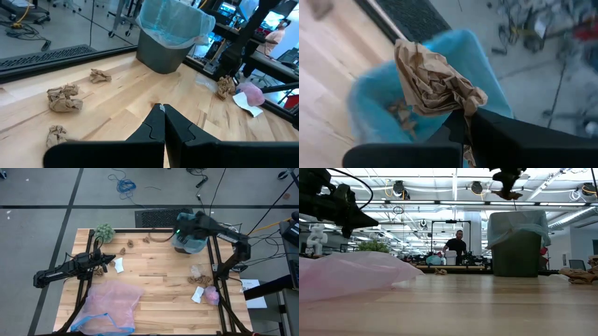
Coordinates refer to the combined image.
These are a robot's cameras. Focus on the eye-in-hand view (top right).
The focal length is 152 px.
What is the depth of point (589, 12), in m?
2.84
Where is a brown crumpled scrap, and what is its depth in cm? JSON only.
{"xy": [432, 82], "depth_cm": 10.3}
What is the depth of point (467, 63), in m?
0.27
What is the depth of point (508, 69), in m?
2.21
